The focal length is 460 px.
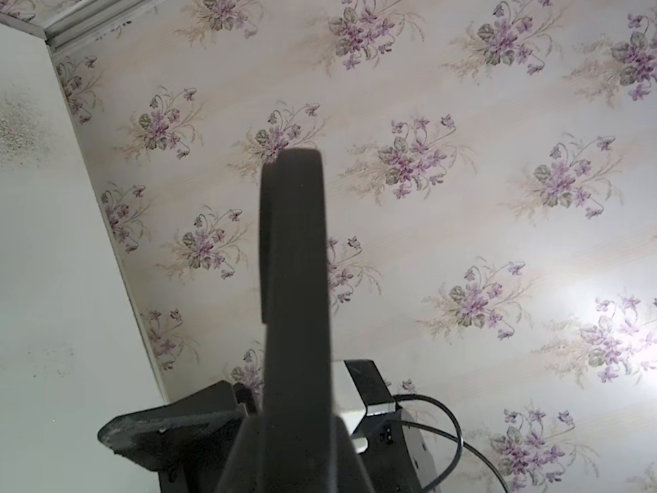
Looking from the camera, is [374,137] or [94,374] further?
[374,137]

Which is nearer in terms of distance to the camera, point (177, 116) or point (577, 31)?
point (577, 31)

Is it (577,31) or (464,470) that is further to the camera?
(464,470)

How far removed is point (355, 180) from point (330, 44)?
210 millimetres

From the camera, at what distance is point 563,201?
2.356 feet

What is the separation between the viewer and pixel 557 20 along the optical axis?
0.68 metres

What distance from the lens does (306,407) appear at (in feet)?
0.22

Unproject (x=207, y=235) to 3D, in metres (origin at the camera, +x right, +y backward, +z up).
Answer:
(-0.214, -0.794, 0.022)

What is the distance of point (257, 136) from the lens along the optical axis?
75.6cm

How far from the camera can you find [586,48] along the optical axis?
67.7cm

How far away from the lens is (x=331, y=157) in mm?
749

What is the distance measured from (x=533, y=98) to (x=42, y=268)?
2.378ft

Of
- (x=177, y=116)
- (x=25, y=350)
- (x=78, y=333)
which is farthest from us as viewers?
(x=177, y=116)

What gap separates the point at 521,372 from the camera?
763mm

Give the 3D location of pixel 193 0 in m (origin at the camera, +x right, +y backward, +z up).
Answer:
(-0.233, -0.725, 0.394)

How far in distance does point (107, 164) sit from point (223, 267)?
0.27 metres

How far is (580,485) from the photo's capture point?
774mm

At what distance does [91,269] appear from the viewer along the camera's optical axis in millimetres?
662

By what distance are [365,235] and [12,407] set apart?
1.673 ft

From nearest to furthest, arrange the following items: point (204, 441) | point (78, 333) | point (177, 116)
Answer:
point (204, 441), point (78, 333), point (177, 116)

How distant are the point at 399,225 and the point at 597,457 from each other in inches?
16.76

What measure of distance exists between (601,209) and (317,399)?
0.76 m

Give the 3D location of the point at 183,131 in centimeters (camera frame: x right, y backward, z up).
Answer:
(-25.6, -76.8, 18.9)
